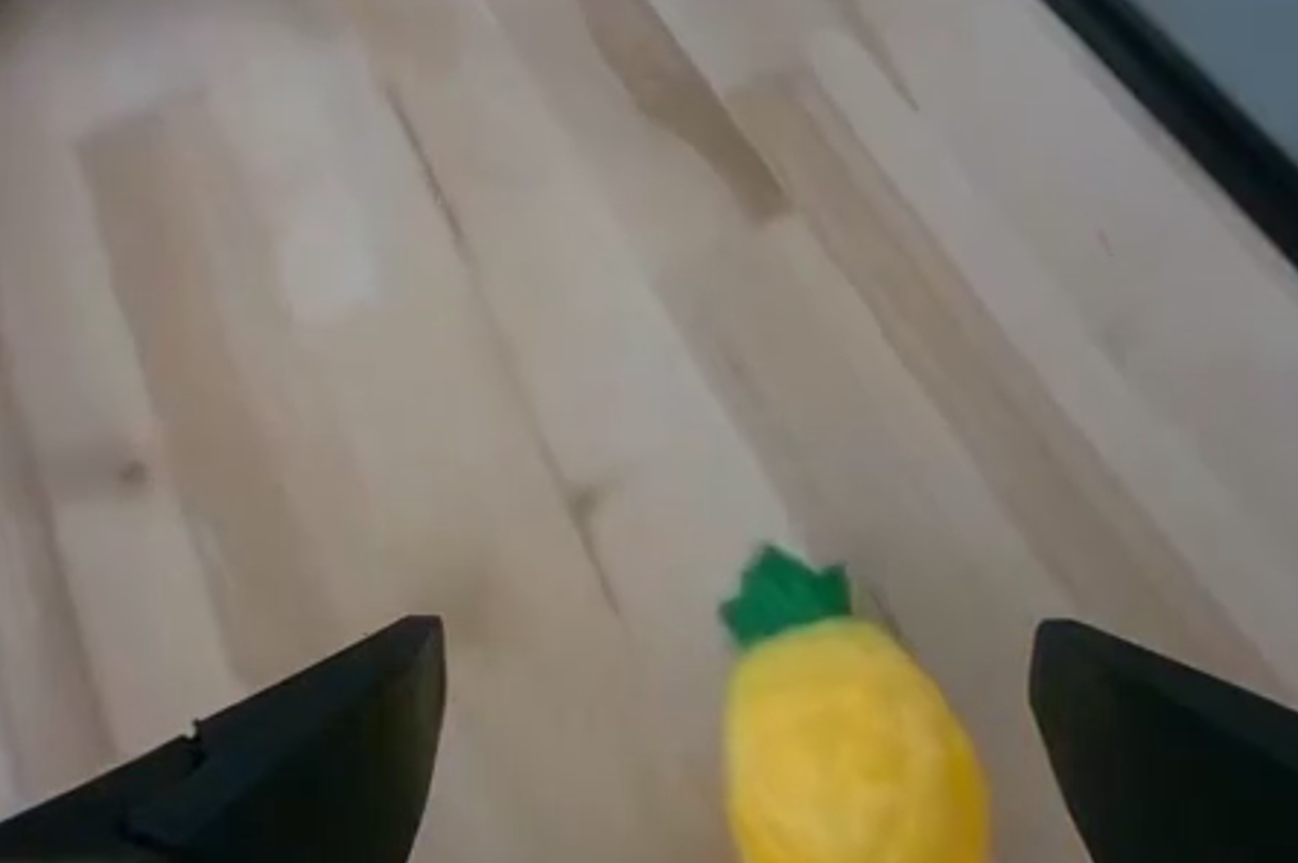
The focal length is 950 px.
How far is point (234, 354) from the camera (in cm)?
26.4
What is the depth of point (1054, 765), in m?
0.101
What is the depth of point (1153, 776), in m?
0.084
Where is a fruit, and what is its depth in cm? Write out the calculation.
Location: (861, 785)
Edges: (724, 749), (971, 745)
Size in the image = sqrt((971 - 724)^2 + (749 - 745)^2) = 247 px
Physical size ≈ 4.3 cm
Depth = focal length * physical size / size in the image = 950 * 4.3 / 247 = 16.5 cm
